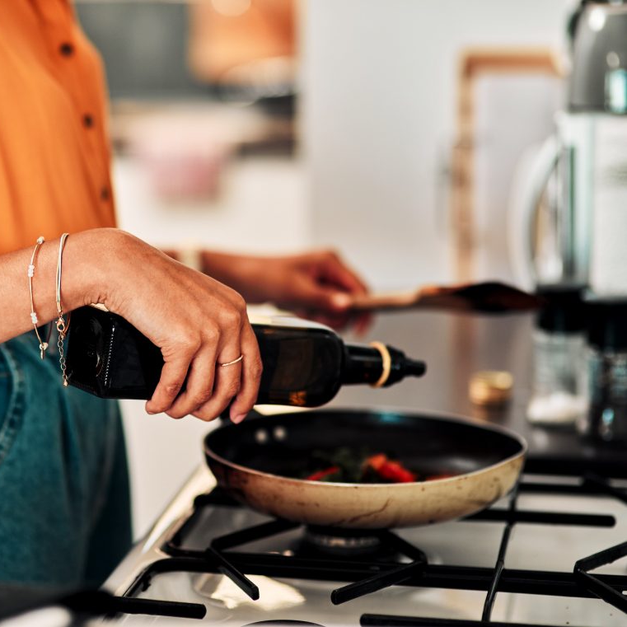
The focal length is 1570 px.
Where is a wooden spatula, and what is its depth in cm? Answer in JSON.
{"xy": [454, 299], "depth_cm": 143.0}
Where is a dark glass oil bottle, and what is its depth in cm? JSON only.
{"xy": [280, 349], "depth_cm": 114.9}
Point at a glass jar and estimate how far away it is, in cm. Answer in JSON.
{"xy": [559, 358], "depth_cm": 152.5}
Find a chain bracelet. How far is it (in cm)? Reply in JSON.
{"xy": [60, 314], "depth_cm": 112.9}
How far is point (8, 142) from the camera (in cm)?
133.7
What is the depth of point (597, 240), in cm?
150.7
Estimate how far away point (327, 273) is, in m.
1.651
